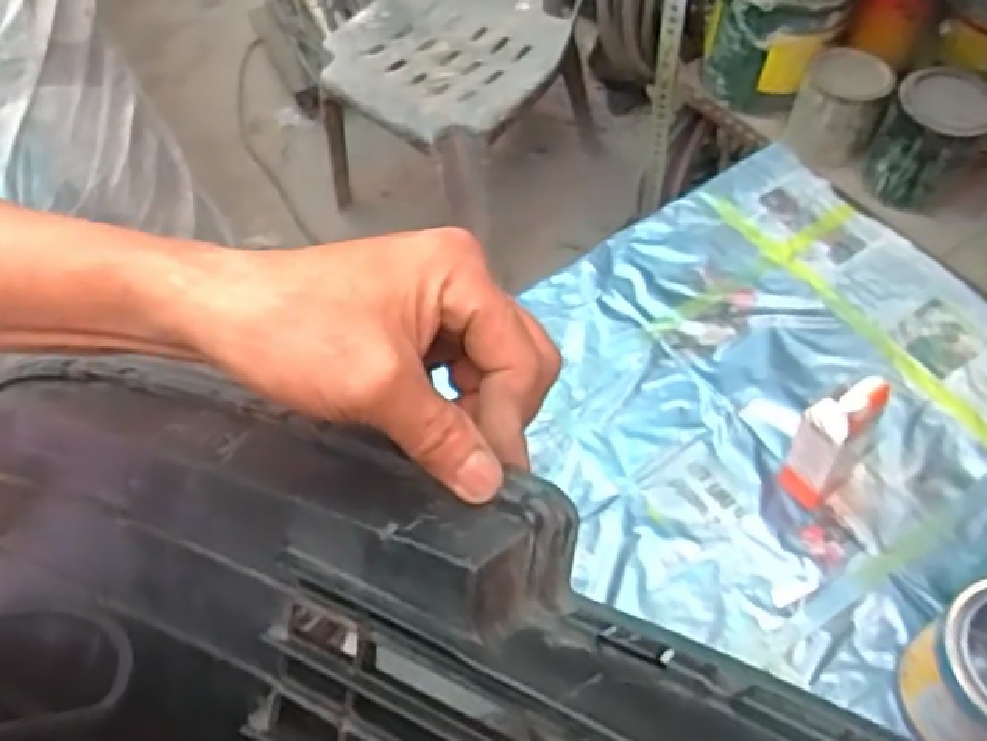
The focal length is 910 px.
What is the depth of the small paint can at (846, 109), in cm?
112.8
